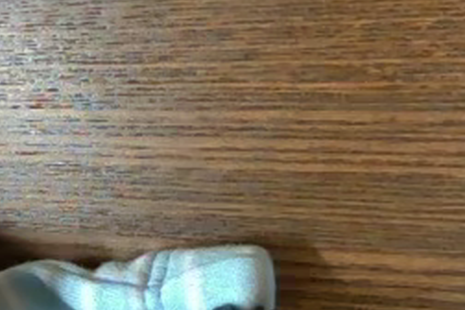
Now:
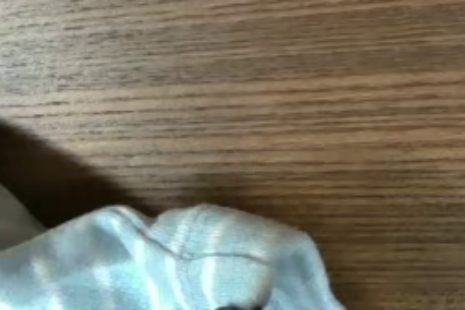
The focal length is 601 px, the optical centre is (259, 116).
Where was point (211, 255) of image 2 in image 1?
moved
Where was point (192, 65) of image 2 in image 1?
[170, 215]
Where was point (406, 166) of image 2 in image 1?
out of view
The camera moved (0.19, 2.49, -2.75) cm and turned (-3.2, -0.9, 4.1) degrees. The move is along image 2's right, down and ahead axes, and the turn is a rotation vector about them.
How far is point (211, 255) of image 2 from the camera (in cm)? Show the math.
Same point in image 1: it moved, so can't triangulate
Depth by eye ≈ 13.1 cm
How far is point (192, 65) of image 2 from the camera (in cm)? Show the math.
Same point in image 1: (170, 215)
Lens distortion: small
With the camera's turn undone = (170, 215) rotated by (3.2, 0.9, -4.1) degrees = (186, 186)
Parallax in y = 186 - 65 = 121 px
Pixels from centre = 186 - 116 = 70 px
Depth = (focal length · move down - pixels from centre · move ahead) / parallax = (601 · 2.49 - 70 · (-2.75)) / 121 = (1496.49 - (-192.5)) / 121 = 1688.99 / 121 = 14.0 cm
